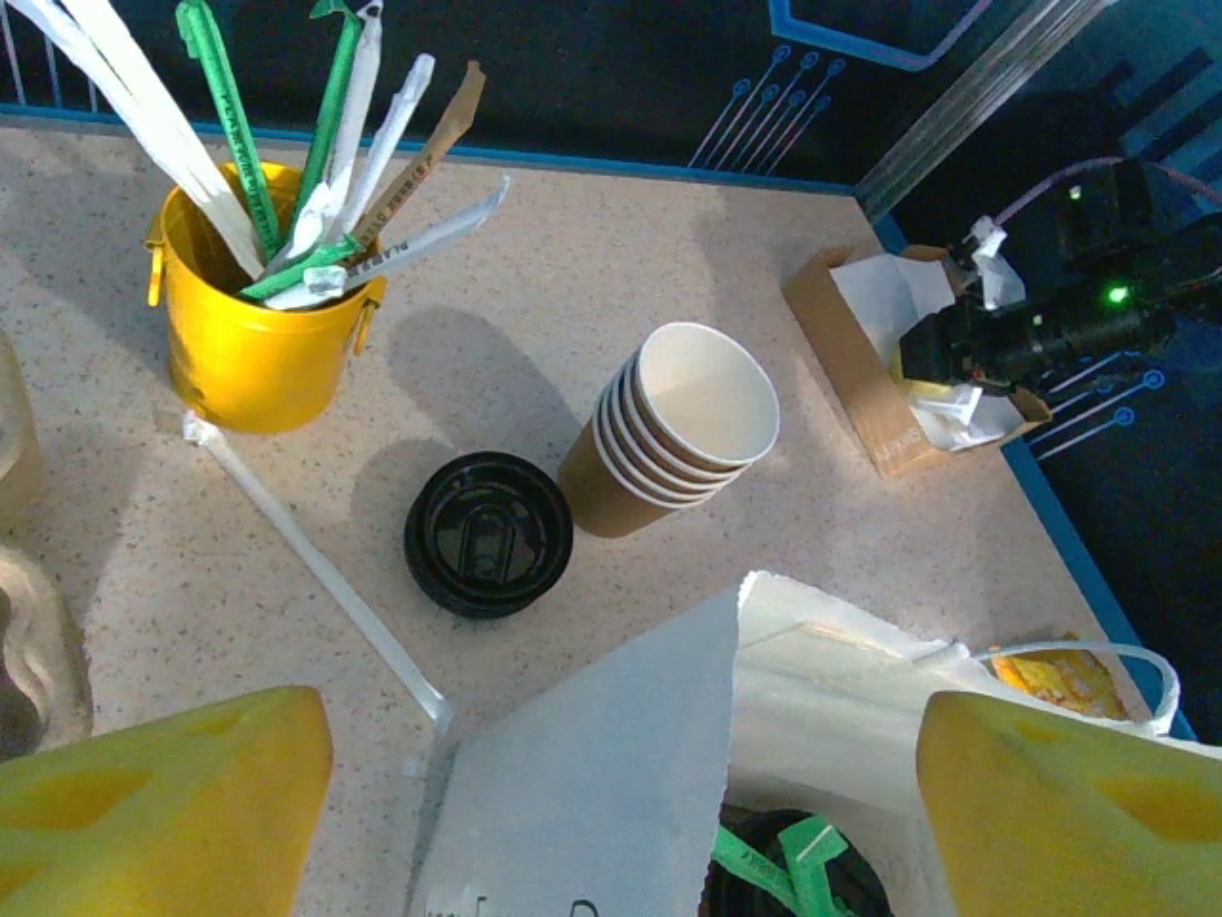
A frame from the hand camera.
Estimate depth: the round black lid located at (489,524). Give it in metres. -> 0.427 metres.
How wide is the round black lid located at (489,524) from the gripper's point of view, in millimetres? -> 94 millimetres.
